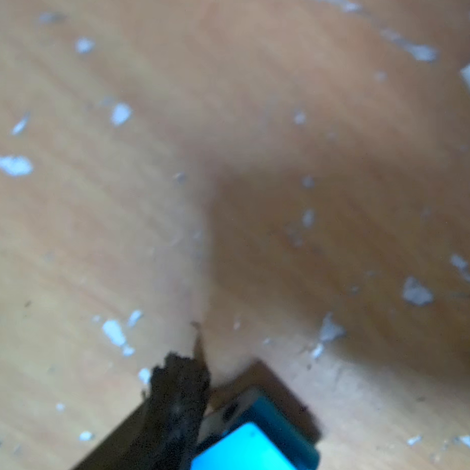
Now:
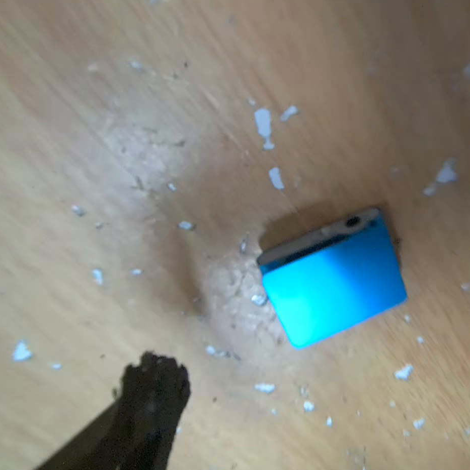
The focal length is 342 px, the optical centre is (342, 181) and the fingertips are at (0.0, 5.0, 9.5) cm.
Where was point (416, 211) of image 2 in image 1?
[310, 374]
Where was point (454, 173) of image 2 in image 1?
[339, 327]
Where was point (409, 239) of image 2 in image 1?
[318, 405]
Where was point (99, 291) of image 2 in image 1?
out of view
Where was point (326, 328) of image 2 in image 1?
out of view
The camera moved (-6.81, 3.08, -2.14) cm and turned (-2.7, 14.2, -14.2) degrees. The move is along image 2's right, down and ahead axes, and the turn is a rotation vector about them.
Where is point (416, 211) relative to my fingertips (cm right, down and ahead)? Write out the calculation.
In image 1: (310, 374)
Lens distortion: small
Without the rotation = (310, 374) rotated by (2.7, -14.2, 14.2) degrees = (175, 342)
Disparity in x = 175 - 416 = -241 px
Pixels from centre = 175 - 342 = -167 px
Depth = (focal length * move right - pixels from centre * move ahead) / disparity = (342 * (-6.81) - (-167) * (-2.14)) / (-241) = (-2329.02 - 357.38) / (-241) = -2686.4 / (-241) = 11.1 cm
Right of the camera = (x - centre x) * depth / focal length = (416 - 342) * 11.1 / 342 = 2.4 cm
Down from the camera = (y - centre y) * depth / focal length = (211 - 181) * 11.1 / 342 = 1.0 cm
From the fingertips = (right, down, depth) - fingertips = (2.4, 1.0, 11.1) - (0.0, 5.0, 9.5) = (2.4, -4.0, 1.6) cm
Between the fingers? no
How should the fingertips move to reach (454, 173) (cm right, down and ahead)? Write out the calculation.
In image 1: (339, 327)
Lens distortion: small
Without the rotation = (339, 327) rotated by (2.7, -14.2, 14.2) degrees = (219, 299)
Disparity in x = 219 - 454 = -235 px
Pixels from centre = 219 - 342 = -123 px
Depth = (focal length * move right - pixels from centre * move ahead) / disparity = (342 * (-6.81) - (-123) * (-2.14)) / (-235) = (-2329.02 - 263.22) / (-235) = -2592.24 / (-235) = 11.0 cm
Right of the camera = (x - centre x) * depth / focal length = (454 - 342) * 11.0 / 342 = 3.6 cm
Down from the camera = (y - centre y) * depth / focal length = (173 - 181) * 11.0 / 342 = -0.3 cm
From the fingertips = (right, down, depth) - fingertips = (3.6, -0.3, 11.0) - (0.0, 5.0, 9.5) = (3.6, -5.3, 1.5) cm
Between the fingers? no
